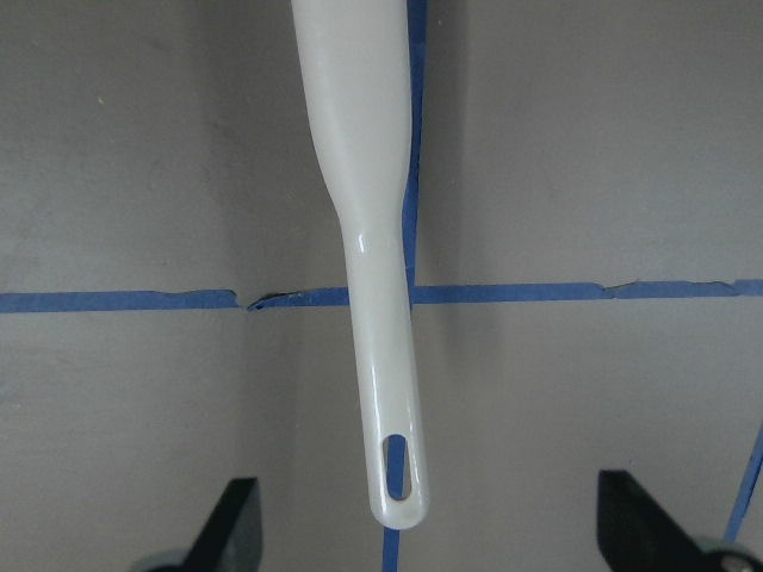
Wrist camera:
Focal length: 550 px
Moving straight along its axis, the tool tip reaches the level of the brush handle at <351, 41> after 4.4 centimeters.
To line the gripper up with the brush handle at <351, 41>, it needs to move 2.4 centimeters to the left.
